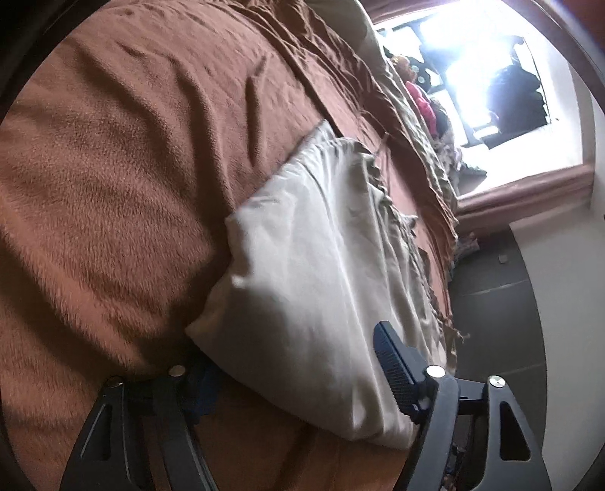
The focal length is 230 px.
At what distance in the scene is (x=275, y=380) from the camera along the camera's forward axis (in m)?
0.09

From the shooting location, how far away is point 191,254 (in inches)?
3.81

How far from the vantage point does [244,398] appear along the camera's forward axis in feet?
0.33

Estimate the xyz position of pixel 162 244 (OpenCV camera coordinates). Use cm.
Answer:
(-6.0, -0.8, 8.6)

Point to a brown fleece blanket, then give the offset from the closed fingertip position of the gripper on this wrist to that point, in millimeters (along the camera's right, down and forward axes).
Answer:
(114, 170), offset (-82, -75, -61)

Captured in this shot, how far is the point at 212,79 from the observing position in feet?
0.43

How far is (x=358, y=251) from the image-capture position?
0.20 metres

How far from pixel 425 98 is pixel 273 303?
1973 millimetres

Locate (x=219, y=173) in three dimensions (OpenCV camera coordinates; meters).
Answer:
(-0.046, -0.049, 0.114)

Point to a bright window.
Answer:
(472, 75)

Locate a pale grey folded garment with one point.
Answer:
(322, 245)

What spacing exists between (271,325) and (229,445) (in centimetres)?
6.7

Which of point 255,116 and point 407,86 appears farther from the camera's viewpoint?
point 407,86

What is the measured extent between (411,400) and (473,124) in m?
2.59

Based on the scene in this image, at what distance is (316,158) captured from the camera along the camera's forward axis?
174 mm

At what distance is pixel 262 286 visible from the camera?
89mm

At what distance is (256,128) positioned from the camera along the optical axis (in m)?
0.15

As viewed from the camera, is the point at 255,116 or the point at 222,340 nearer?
the point at 222,340

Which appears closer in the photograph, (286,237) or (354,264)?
(286,237)

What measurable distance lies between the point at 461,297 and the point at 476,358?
552 mm
